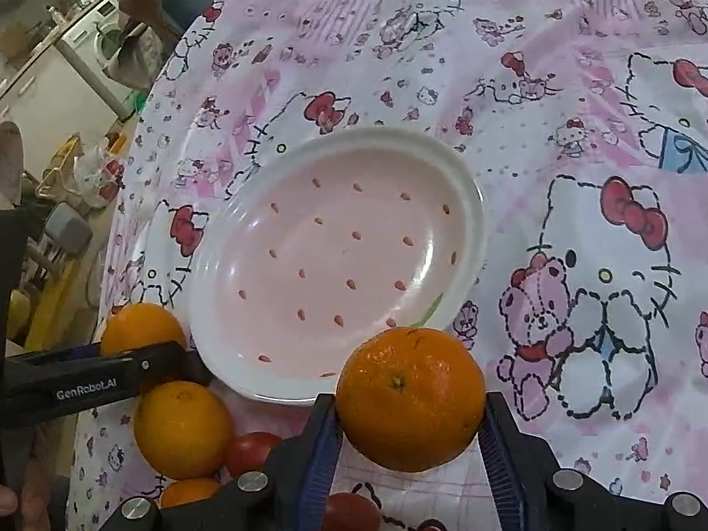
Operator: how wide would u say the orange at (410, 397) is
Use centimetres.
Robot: 4.2cm
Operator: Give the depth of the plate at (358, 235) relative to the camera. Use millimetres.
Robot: 263mm
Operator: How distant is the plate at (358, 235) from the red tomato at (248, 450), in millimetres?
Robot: 149mm
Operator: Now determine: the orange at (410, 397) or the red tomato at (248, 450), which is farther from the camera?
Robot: The red tomato
